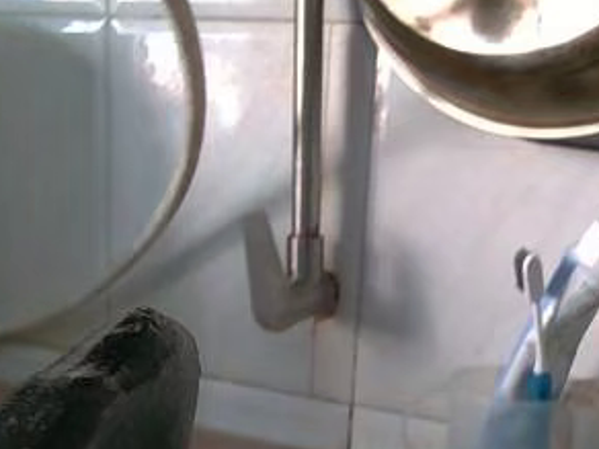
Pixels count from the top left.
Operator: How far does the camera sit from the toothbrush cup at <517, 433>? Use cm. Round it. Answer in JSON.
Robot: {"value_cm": 41}
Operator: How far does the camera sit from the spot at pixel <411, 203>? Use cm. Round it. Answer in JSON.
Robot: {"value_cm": 50}
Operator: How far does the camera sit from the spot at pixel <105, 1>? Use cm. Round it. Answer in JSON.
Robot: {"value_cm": 58}
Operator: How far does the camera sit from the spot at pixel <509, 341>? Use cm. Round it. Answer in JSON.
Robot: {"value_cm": 47}
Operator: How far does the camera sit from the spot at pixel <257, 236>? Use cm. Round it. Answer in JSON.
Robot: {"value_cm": 46}
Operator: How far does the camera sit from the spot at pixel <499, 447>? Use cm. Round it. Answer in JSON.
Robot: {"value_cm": 42}
